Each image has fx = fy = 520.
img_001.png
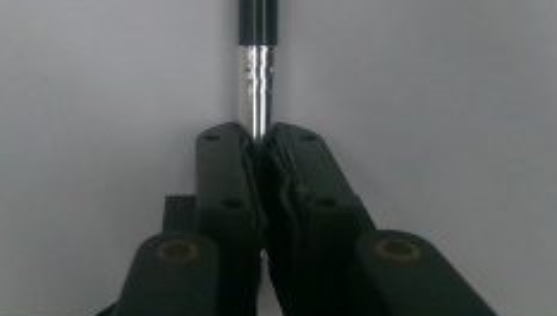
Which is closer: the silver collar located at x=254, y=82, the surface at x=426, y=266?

surface at x=426, y=266

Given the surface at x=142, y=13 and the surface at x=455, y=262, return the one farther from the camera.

surface at x=455, y=262

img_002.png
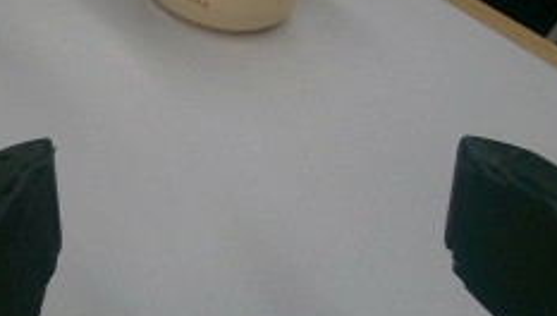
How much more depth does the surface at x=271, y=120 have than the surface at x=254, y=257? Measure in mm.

62

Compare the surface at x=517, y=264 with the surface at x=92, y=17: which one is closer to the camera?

surface at x=517, y=264

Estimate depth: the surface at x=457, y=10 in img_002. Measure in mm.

451

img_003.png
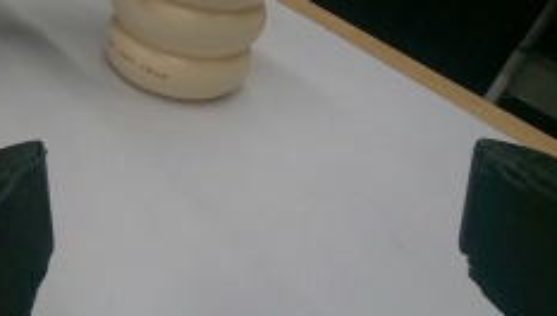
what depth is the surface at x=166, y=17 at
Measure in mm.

295

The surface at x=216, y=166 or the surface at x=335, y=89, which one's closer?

surface at x=216, y=166

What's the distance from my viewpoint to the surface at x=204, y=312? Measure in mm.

220

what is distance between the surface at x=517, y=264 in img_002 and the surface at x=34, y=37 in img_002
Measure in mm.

255

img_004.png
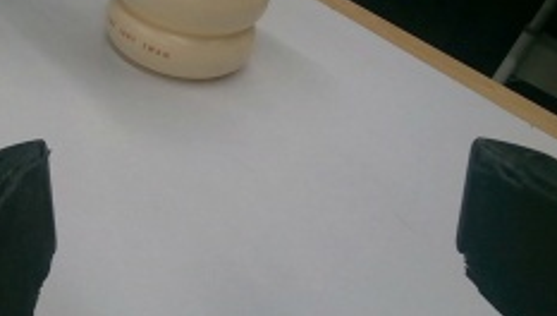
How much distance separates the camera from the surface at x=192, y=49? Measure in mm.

312

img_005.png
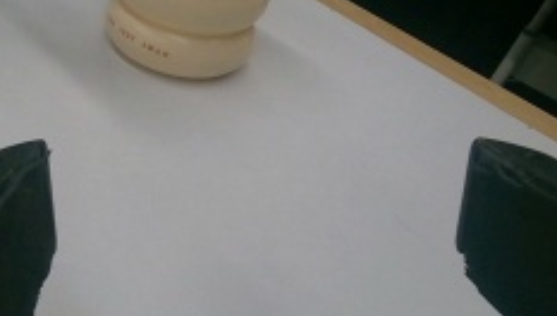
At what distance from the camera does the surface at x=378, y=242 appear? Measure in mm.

276

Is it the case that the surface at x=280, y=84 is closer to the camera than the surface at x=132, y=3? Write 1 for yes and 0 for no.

0

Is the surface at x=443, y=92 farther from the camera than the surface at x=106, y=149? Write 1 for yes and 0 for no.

1

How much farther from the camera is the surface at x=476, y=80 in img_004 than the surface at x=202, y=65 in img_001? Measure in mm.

428

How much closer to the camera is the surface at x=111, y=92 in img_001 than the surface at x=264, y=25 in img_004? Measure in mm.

331

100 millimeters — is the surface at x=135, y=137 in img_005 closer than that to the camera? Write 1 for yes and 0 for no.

0

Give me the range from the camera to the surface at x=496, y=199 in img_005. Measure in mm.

91

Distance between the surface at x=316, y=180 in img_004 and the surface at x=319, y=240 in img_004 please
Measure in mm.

45

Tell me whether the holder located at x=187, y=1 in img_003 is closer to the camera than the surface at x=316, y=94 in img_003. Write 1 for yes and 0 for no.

1

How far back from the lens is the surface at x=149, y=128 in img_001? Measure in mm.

105

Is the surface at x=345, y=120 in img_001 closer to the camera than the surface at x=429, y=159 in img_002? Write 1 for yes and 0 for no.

1

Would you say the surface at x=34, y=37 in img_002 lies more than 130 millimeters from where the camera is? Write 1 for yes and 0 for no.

1

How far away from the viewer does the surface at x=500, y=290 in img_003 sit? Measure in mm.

94

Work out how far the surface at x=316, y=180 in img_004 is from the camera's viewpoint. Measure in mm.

298

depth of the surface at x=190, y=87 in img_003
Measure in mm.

324

